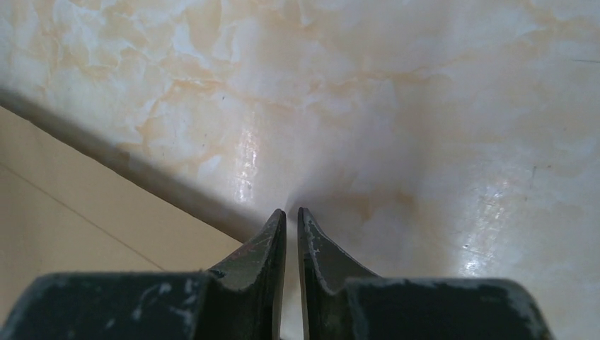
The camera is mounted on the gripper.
Estimate the true distance between pixel (52,159) and pixel (199,175). -> Best guess: 130 mm.
how far is it pixel (326,221) to pixel (521,96) -> About 92 mm apart.
I'd like the distance from the camera to pixel (199,175). -> Roughly 170 mm from the viewpoint.
